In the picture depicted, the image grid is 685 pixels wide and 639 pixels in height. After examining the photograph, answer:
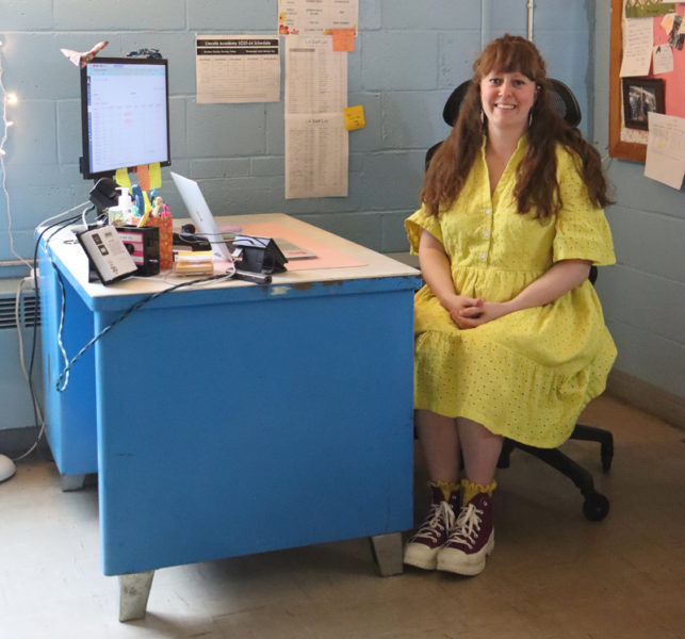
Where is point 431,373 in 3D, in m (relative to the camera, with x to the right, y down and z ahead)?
(0.22, 0.13, 2.50)

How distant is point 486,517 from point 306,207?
1398 millimetres

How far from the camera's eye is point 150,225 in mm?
2295

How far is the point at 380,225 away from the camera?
141 inches

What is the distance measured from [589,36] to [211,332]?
2165 mm

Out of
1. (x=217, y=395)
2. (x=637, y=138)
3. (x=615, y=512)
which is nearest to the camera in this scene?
(x=217, y=395)

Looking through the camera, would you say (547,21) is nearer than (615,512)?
No

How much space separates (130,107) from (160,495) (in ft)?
3.86

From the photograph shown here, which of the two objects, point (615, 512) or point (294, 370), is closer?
point (294, 370)

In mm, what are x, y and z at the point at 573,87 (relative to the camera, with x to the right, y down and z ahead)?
(835, -837, 3697)

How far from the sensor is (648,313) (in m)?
3.55

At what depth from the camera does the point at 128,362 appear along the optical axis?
6.93 feet

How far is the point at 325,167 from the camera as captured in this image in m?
3.45

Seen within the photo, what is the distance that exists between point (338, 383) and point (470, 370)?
0.35 metres

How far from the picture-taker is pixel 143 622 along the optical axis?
87.9 inches

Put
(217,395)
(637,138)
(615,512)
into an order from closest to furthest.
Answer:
(217,395) → (615,512) → (637,138)

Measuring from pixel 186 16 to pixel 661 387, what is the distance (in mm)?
1999

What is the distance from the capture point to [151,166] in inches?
118

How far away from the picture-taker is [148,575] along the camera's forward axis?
2232mm

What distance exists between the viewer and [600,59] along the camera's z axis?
3646 mm

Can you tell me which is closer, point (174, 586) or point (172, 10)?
point (174, 586)

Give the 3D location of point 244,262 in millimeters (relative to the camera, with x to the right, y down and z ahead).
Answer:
(-217, -126, 2266)

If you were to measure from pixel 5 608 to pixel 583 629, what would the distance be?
1.27 m
